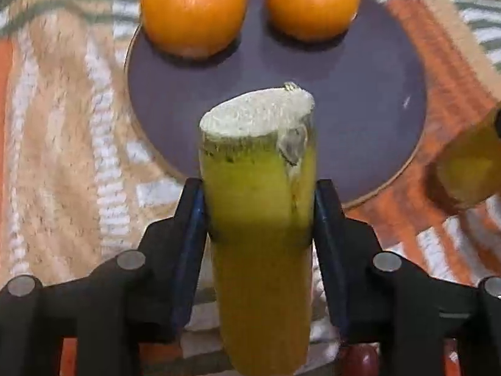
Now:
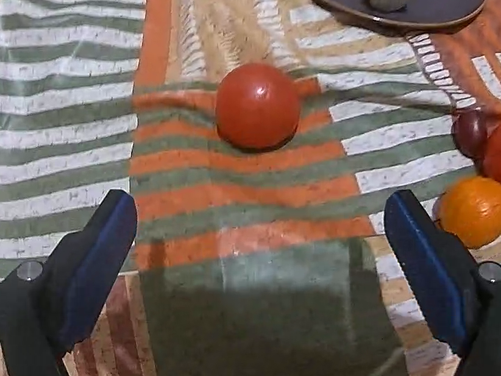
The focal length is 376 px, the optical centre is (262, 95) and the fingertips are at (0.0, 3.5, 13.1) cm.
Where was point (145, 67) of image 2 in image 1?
out of view
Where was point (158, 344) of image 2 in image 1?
out of view
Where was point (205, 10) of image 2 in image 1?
[29, 196]
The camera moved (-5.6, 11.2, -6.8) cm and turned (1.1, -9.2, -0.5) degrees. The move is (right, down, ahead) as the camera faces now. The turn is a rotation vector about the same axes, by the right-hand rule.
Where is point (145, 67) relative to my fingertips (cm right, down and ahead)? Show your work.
In image 1: out of view, so can't triangulate
Depth: about 22.8 cm
Right of the camera: about -7.4 cm
Down from the camera: about -1.7 cm
From the fingertips = (right, down, depth) - fingertips = (-7.4, -1.7, 22.8) - (0.0, 3.5, 13.1) = (-7.4, -5.2, 9.7) cm
Between the fingers? no
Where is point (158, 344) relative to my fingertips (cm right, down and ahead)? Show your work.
In image 1: out of view, so can't triangulate
Depth: about 13.8 cm
Right of the camera: about -4.7 cm
Down from the camera: about 11.3 cm
From the fingertips = (right, down, depth) - fingertips = (-4.7, 11.3, 13.8) - (0.0, 3.5, 13.1) = (-4.7, 7.8, 0.7) cm
Between the fingers? no
